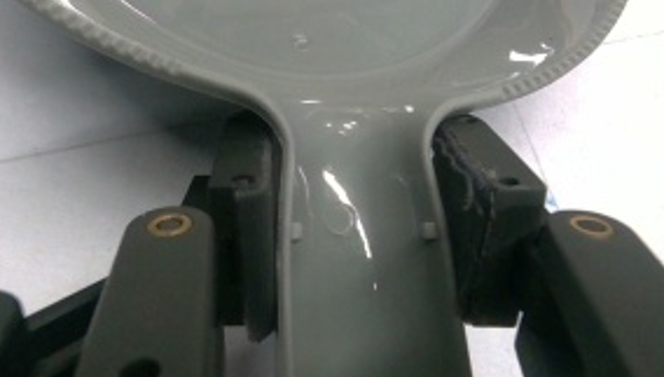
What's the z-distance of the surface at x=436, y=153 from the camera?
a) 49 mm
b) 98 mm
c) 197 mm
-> b
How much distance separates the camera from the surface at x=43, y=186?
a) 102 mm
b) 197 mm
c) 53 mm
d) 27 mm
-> a
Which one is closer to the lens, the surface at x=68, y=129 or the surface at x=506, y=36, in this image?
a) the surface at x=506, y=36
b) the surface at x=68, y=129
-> b
